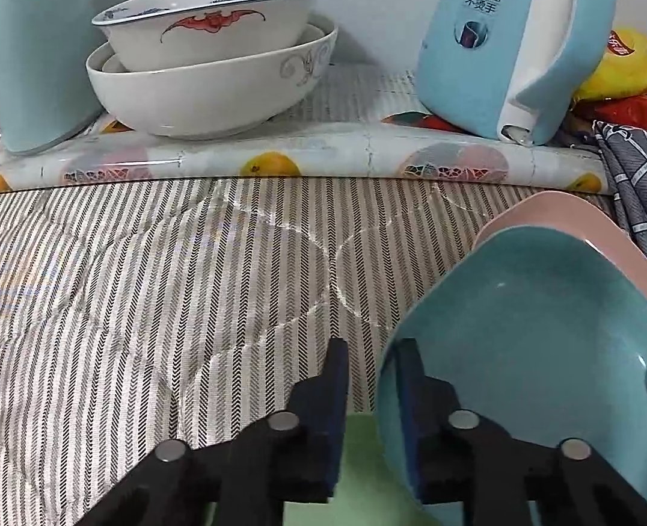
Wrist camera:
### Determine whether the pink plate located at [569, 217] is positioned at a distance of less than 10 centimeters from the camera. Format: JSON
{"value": false}

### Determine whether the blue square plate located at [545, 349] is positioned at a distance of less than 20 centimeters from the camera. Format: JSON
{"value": true}

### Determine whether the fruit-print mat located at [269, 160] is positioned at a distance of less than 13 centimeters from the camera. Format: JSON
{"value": false}

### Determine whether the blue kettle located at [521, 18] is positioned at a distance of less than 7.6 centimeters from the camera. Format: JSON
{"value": false}

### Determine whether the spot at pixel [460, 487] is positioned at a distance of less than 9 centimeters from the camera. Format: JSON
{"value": true}

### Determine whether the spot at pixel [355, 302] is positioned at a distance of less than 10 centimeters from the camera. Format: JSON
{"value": false}

